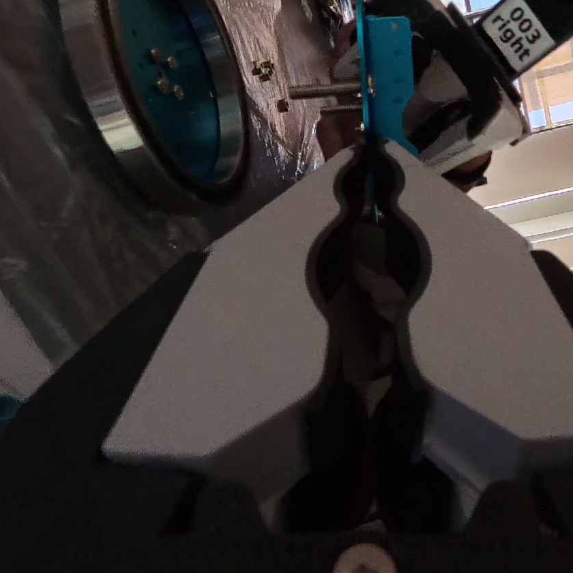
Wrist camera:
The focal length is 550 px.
For my depth test, please say which of the surface at (62, 176) and the surface at (488, 18) is the farther object.
The surface at (488, 18).

What depth would a depth sensor at the camera report for the surface at (300, 521)?
Approximately 24.2 cm.

Given 38 cm, is the surface at (498, 70) nearer the camera than that? Yes or no?
Yes.

